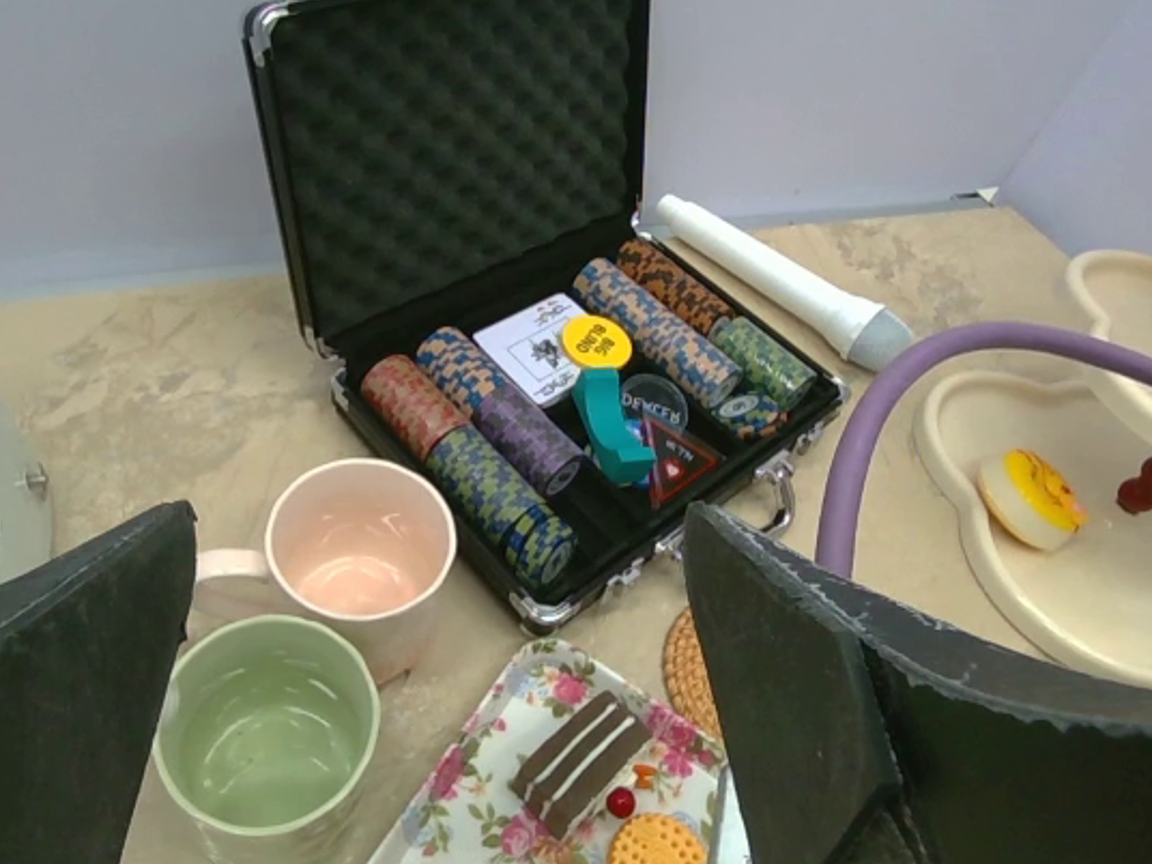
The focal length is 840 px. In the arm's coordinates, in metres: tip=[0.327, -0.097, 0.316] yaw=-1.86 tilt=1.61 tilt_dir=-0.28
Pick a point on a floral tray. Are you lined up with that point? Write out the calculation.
Floral tray: pixel (465, 834)
Going straight down, the gripper lands: below the picture
Error right in the picture ≈ 0.041 m
Error up in the picture ≈ 0.035 m
Picture right, in the arm's axes = (cos(yaw), sin(yaw)) = (cos(-1.86), sin(-1.86)) = (-0.285, -0.958)
Picture up, in the arm's axes = (-sin(yaw), cos(yaw)) = (0.958, -0.285)
Move = error right · picture right + error up · picture up = 0.041 · (-0.285, -0.958) + 0.035 · (0.958, -0.285) = (0.022, -0.049) m
New position = tip + move = (0.327, -0.097) + (0.022, -0.049) = (0.349, -0.146) m
Length of the move = √(0.022² + (-0.049)²) = 0.054 m
Lined up (within 0.02 m)? 0.054 ≥ 0.02, so no
